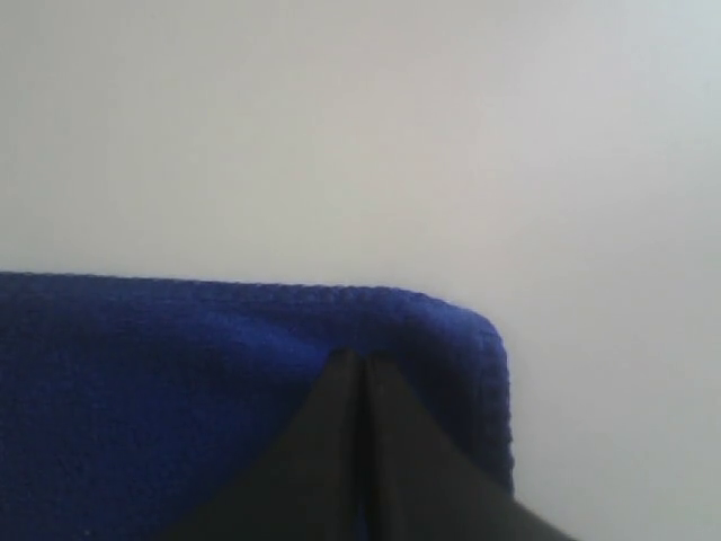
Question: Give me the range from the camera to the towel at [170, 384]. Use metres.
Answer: 0.128 m.

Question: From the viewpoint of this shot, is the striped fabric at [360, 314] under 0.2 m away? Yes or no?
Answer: Can't see any striped fabric.

